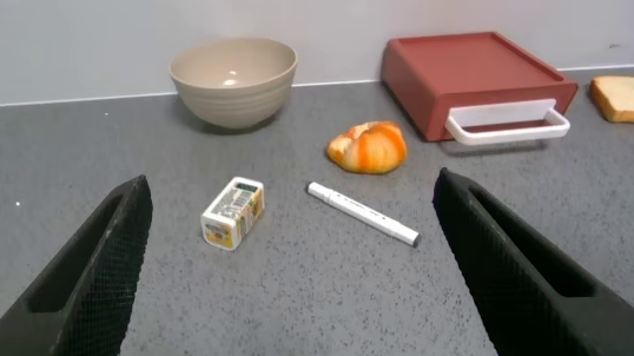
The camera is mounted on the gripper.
Going by the picture, should the red tray at pixel (449, 72) be shifted right or left to make it more off-centre?
Right

If you stood in front of the camera facing into its lens, which hand would be on the side of the white loop handle: left or right?
Left

Is the white loop handle less or more of a hazard to an arm working on the left side of the view than to one on the right?
Less

